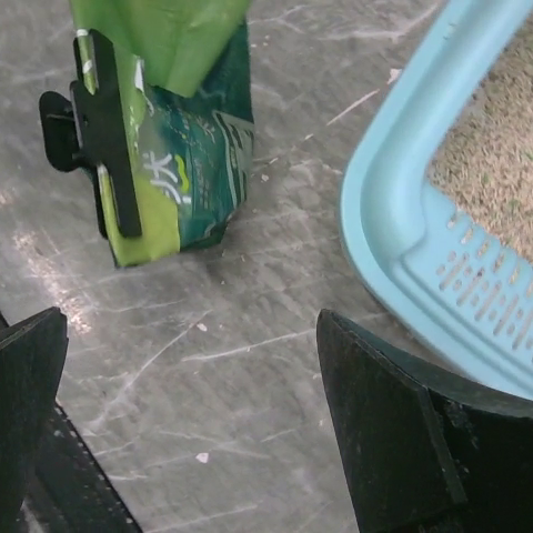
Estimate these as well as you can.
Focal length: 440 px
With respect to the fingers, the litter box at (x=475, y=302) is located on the right.
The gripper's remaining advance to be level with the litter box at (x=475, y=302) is 8 cm.
